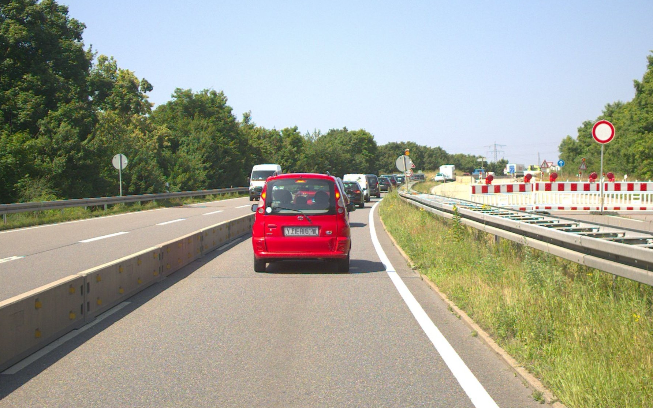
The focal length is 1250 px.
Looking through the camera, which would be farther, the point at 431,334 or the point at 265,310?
the point at 265,310

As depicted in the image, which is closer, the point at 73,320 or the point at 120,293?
the point at 73,320

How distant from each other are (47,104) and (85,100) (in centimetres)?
196

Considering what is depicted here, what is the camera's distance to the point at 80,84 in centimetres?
6622

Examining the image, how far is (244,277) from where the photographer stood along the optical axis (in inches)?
779

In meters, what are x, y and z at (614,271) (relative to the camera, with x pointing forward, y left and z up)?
(11.55, -2.65, -0.62)

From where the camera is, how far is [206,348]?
11.4m

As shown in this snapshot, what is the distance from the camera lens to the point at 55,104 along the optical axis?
210 ft

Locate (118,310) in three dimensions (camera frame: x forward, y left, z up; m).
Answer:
(14.56, 2.42, -1.24)

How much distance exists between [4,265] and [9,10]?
46.7 metres

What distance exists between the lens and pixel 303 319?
1400cm

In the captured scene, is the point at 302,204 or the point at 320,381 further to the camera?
the point at 302,204

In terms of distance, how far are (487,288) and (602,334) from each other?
5587 millimetres

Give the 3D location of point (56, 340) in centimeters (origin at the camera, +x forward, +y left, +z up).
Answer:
(1129, 244, -122)

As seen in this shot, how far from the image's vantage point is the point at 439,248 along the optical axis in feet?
79.7

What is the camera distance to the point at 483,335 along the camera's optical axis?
40.2ft

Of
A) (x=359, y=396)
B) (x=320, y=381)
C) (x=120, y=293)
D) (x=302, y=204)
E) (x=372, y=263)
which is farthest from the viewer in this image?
(x=372, y=263)

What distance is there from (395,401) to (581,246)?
4.81 m

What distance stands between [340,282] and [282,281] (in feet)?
2.93

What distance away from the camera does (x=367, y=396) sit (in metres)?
8.87

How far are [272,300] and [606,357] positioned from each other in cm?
793

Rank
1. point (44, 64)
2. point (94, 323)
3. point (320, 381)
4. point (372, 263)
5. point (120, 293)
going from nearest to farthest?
point (320, 381) < point (94, 323) < point (120, 293) < point (372, 263) < point (44, 64)

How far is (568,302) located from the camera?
39.8ft
